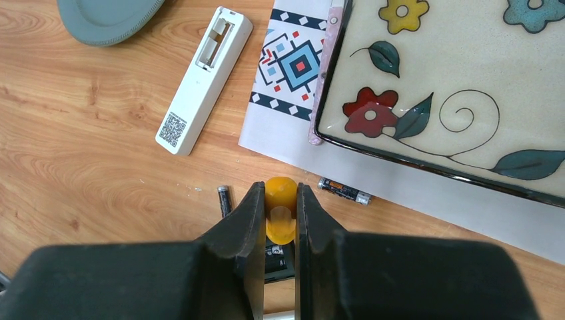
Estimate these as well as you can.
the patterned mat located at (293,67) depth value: 10.0 inches.
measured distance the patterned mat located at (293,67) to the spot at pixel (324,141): 2.9 inches.
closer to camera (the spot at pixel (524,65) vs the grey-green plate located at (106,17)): The spot at pixel (524,65).
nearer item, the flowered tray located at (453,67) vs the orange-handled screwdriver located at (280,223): The orange-handled screwdriver.
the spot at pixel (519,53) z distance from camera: 7.3 inches.
